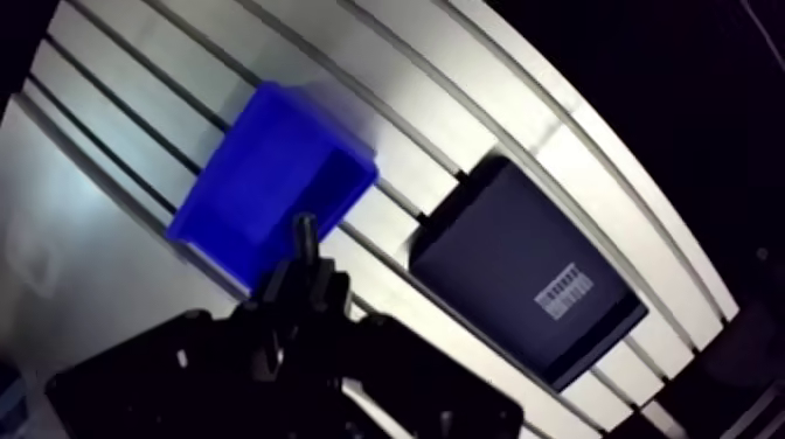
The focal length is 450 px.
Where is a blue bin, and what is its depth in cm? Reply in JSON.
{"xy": [290, 166], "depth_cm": 37.5}
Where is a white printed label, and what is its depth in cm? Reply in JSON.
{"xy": [570, 285], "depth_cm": 39.5}
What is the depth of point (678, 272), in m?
0.392
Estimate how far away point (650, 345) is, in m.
0.422
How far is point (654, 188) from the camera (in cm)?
36.8
